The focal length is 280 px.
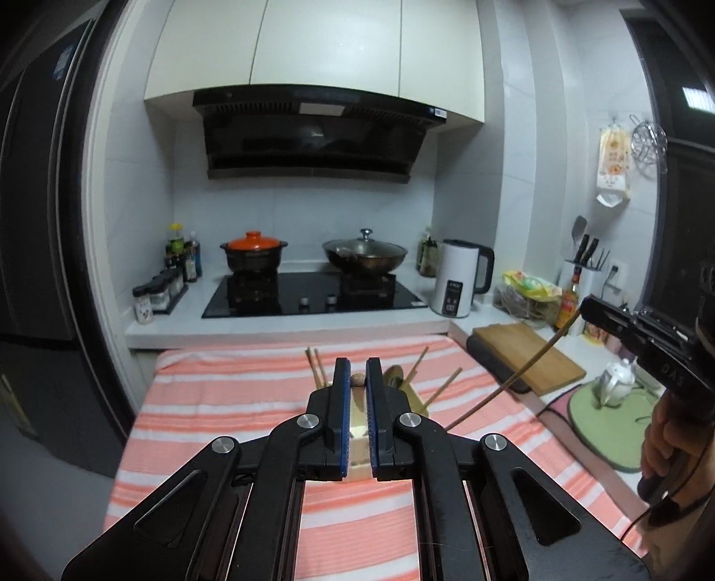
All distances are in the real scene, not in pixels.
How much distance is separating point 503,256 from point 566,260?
26.2 cm

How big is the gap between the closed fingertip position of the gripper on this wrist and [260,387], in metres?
0.53

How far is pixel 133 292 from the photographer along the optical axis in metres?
0.62

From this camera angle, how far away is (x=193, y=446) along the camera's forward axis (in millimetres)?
390

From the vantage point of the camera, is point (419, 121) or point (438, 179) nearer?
point (419, 121)

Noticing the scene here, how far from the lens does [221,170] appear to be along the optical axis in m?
0.95

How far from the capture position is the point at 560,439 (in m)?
0.40

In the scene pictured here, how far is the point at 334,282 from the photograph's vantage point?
3.673 ft

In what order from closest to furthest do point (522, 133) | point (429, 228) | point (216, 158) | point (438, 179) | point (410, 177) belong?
point (522, 133)
point (216, 158)
point (410, 177)
point (438, 179)
point (429, 228)

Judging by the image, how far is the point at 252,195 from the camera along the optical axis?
110.4 centimetres

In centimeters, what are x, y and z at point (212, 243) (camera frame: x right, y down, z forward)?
(-64.6, -23.8, 112.6)

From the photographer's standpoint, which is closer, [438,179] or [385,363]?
[385,363]

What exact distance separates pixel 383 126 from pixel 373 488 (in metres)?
1.14

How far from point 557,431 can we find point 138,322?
1148 mm

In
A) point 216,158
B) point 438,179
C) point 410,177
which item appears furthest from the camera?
point 438,179

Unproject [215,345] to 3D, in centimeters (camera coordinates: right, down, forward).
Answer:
(-38.1, 13.7, 68.0)

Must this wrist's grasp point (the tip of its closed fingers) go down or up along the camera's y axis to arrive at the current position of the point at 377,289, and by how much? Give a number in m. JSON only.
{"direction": "up", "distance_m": 0.059}

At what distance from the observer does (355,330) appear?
0.78 metres

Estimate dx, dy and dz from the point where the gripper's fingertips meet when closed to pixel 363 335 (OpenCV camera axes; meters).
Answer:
(0.026, 0.079, 0.659)

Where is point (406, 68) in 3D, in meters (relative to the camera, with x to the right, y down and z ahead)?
(0.184, -0.803, 0.716)

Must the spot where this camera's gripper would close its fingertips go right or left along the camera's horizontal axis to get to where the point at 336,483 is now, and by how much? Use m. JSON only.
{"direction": "left", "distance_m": 0.030}

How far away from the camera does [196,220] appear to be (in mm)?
1064

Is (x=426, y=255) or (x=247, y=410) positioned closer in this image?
(x=247, y=410)

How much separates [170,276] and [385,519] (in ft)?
3.10

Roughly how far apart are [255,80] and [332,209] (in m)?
0.69

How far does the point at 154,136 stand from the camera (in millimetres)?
692

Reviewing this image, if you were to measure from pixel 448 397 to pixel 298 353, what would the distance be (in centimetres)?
39.1
